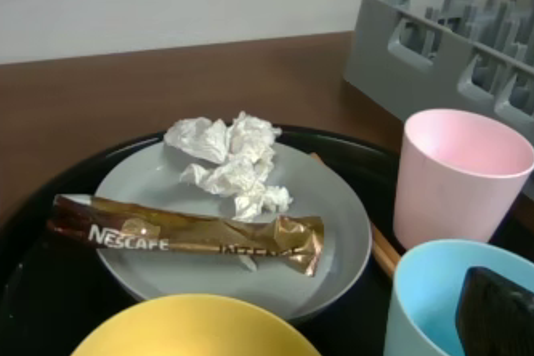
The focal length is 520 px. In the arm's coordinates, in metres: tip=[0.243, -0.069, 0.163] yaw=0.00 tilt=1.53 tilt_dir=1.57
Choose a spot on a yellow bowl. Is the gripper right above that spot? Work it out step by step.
Yellow bowl: at (194, 347)
Spot straight below the gripper: below the picture
Gap right in the picture: about 0.001 m
Gap up in the picture: about 0.106 m
Picture right, in the arm's axes = (cos(yaw), sin(yaw)) = (cos(0.00), sin(0.00)) = (1.000, 0.000)
Picture up, in the arm's axes = (-sin(yaw), cos(yaw)) = (0.000, 1.000)
Move = gap right * picture right + gap up * picture up = 0.001 * (1.000, 0.000) + 0.106 * (0.000, 1.000) = (0.001, 0.106) m
Goal = tip + move = (0.243, -0.069) + (0.001, 0.106) = (0.244, 0.037) m
Length of the move = sqrt(0.001^2 + 0.106^2) = 0.106 m
Lined up (within 0.02 m)? 0.106 >= 0.02, so no
